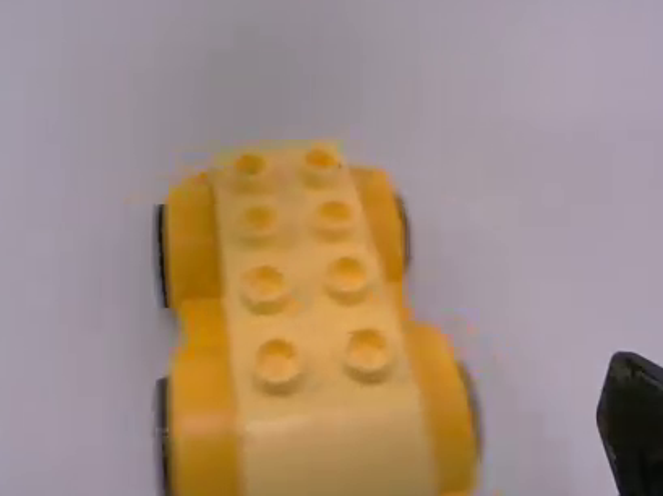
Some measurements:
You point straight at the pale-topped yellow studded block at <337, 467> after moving 8 mm to the right and 23 mm down.
